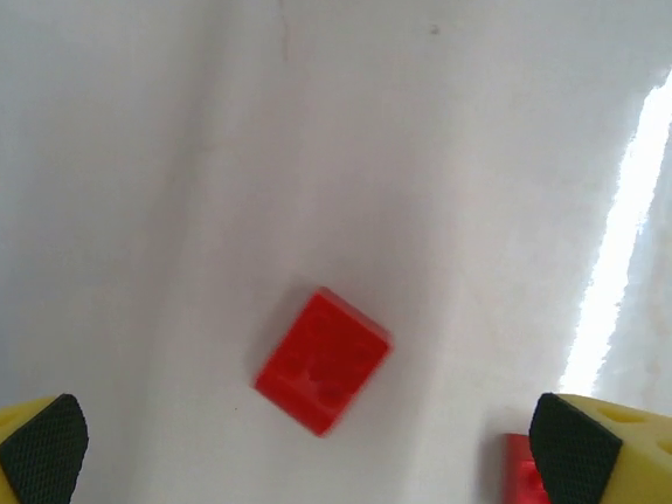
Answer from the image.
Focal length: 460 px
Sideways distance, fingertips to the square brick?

Right 0.6 cm.

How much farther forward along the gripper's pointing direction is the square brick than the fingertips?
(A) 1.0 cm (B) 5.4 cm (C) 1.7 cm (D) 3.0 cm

(B) 5.4 cm

